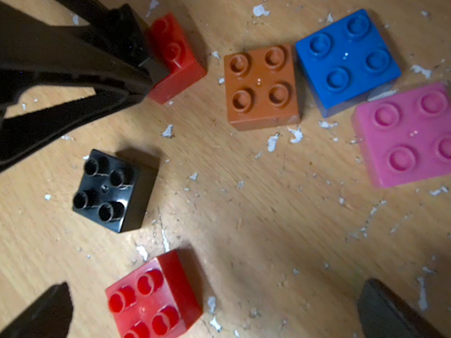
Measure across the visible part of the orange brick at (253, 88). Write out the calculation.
Physical span: about 3.0 cm
Edges: (226, 91), (295, 84)
Span in pixels = sqrt((295 - 226)^2 + (91 - 84)^2) = 69 px
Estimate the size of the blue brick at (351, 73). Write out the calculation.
Physical span: about 3.3 cm
Edges: (327, 27), (365, 100)
Span in pixels = sqrt((365 - 327)^2 + (100 - 27)^2) = 82 px
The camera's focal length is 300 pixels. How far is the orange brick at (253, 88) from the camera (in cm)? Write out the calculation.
Depth = focal length * physical span / span in pixels = 300 * 3.0 / 69 = 13.0 cm
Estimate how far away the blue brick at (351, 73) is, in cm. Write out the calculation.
Depth = focal length * physical span / span in pixels = 300 * 3.3 / 82 = 12.1 cm
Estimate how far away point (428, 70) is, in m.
0.133
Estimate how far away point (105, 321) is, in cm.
15.8
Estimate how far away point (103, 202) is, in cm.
14.4
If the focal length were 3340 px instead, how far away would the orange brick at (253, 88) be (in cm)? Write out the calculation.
Depth = focal length * physical span / span in pixels = 3340 * 3.0 / 69 = 145.2 cm
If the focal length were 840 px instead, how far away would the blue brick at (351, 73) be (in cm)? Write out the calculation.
Depth = focal length * physical span / span in pixels = 840 * 3.3 / 82 = 33.8 cm
